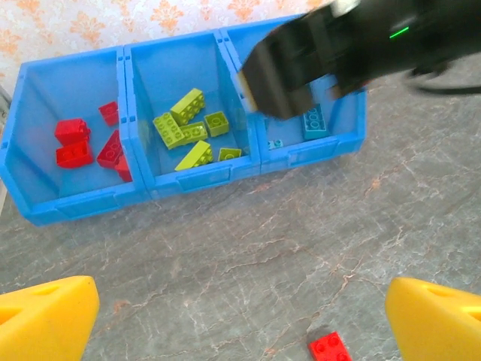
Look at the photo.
the lime green lego seen at (189,105) grasp width = 0.03m.
the red lego seen at (71,131) distance from viewpoint = 0.47m.
